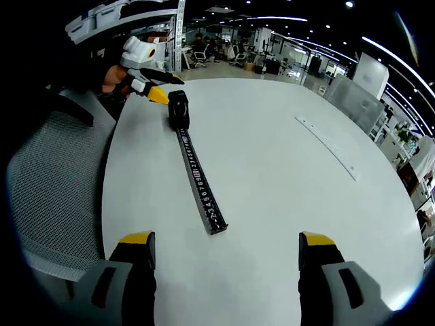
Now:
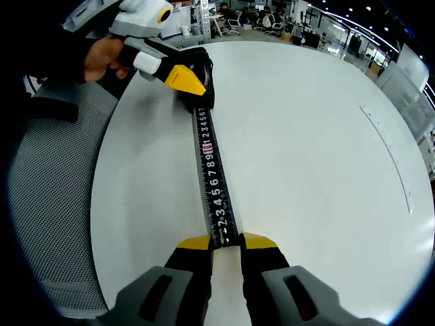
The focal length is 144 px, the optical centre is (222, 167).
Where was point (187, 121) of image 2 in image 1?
[173, 136]
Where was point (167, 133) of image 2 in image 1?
[161, 142]
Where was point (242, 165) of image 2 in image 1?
[207, 155]
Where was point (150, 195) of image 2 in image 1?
[154, 174]
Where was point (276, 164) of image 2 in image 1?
[226, 154]
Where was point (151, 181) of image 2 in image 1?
[154, 167]
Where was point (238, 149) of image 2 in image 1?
[204, 148]
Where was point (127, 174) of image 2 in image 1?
[135, 166]
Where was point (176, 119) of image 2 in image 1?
[166, 135]
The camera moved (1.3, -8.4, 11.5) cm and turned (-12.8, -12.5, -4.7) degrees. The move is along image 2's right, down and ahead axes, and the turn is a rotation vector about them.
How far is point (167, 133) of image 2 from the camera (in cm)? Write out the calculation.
In image 1: (161, 142)
Lens distortion: too large to triangulate
Depth by eye ≈ 18.8 cm
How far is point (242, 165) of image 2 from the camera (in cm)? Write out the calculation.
In image 1: (207, 155)
Lens distortion: small
With the camera's turn undone = (207, 155) rotated by (12.8, 12.5, 4.7) degrees = (241, 121)
Shift in y = 121 − 165 = -44 px
Pixels from centre = 121 − 167 = -46 px
Depth = (focal length × move down − pixels from centre × move ahead) / shift = (144 × (-8.4) − (-46) × 11.5) / (-44) = (-1209.6 − (-529)) / (-44) = -680.6 / (-44) = 15.5 cm
